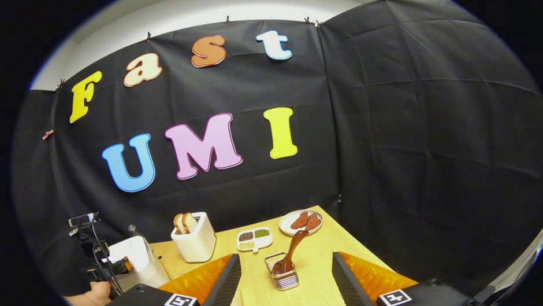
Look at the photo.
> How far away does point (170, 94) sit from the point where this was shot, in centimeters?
84.7 centimetres.
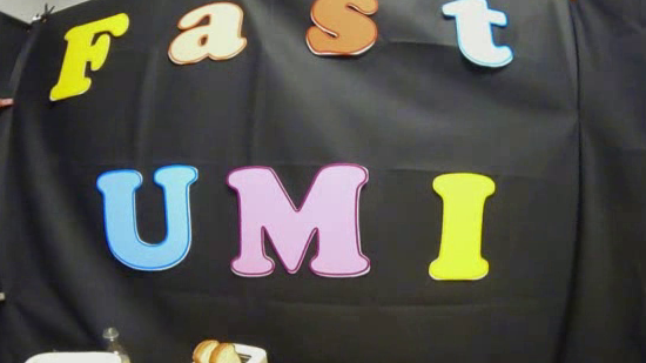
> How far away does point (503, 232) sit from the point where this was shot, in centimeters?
87.6 centimetres.
